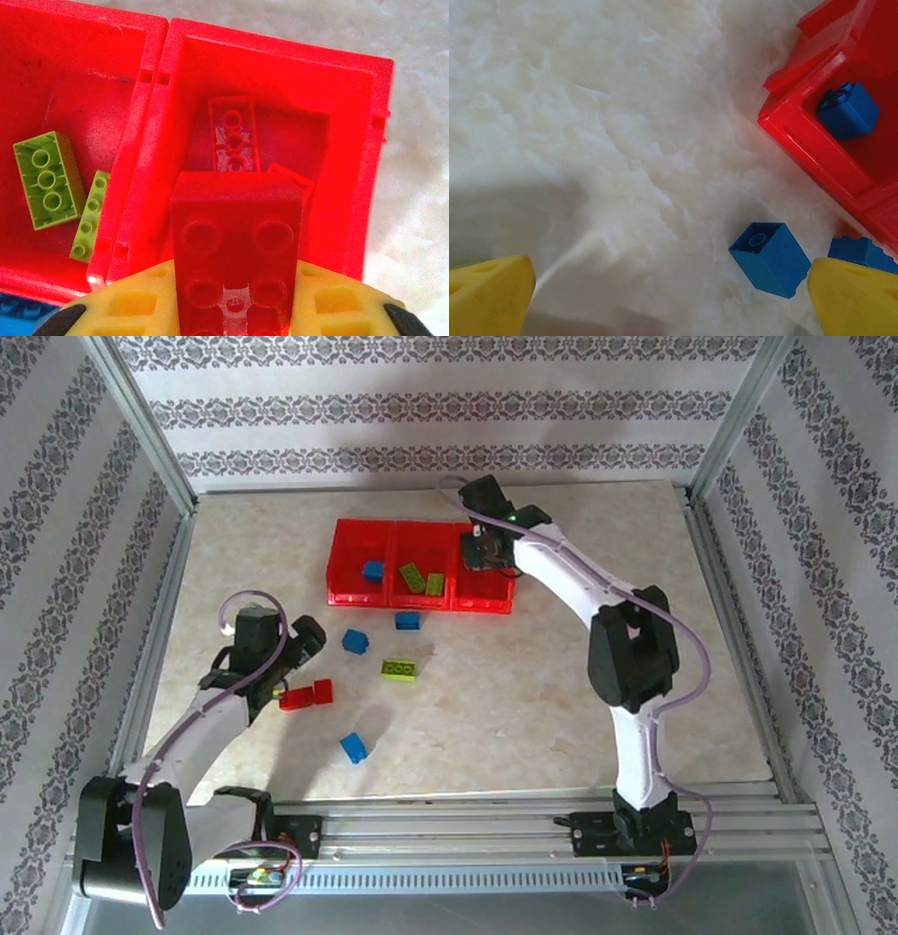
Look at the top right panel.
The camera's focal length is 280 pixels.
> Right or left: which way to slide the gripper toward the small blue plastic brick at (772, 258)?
Right.
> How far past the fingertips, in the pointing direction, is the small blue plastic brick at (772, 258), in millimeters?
Approximately 65 millimeters.
